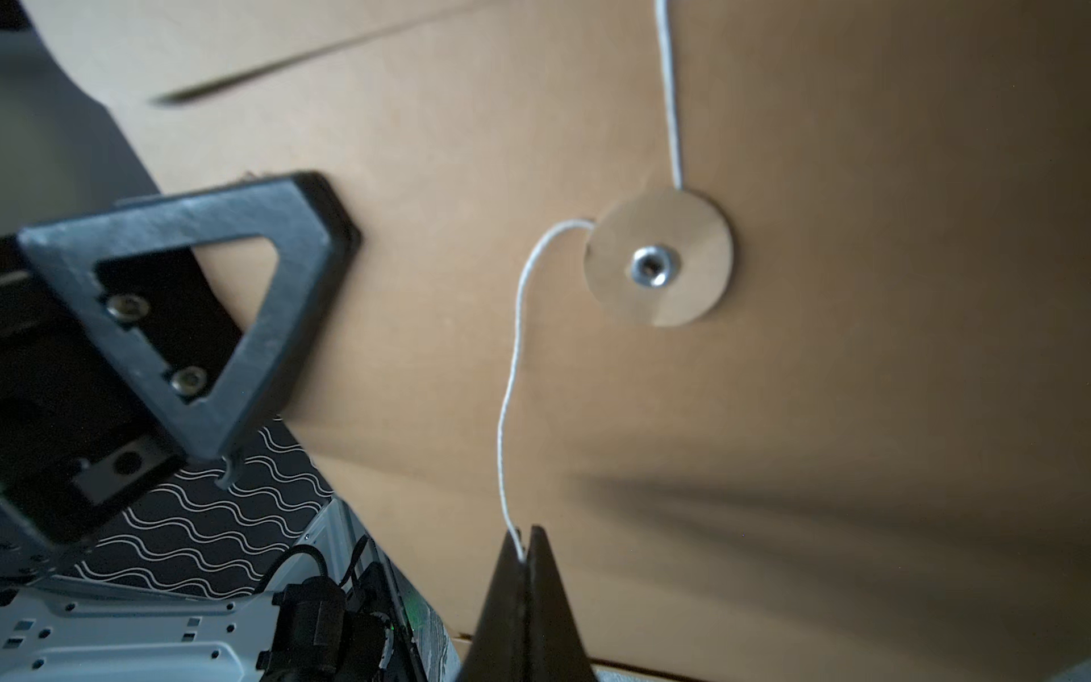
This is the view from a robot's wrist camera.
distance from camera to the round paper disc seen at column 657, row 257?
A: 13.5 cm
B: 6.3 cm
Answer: B
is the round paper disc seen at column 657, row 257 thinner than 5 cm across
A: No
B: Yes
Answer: B
